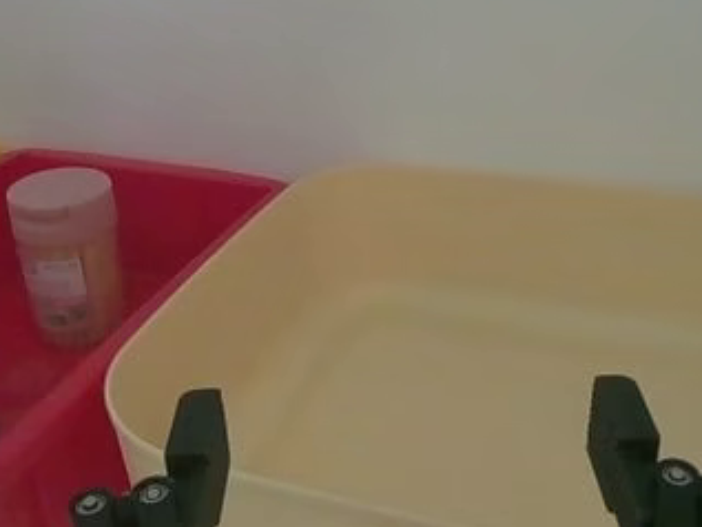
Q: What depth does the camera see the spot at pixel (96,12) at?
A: Approx. 48.5 centimeters.
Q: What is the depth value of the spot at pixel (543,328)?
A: Approx. 46.0 centimeters.
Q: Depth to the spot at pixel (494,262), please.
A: Approx. 47.1 centimeters.
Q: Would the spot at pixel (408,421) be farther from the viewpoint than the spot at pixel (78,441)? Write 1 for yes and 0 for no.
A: 1
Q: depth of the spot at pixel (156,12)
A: Approx. 47.4 centimeters.
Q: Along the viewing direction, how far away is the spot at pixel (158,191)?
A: Approx. 48.4 centimeters.
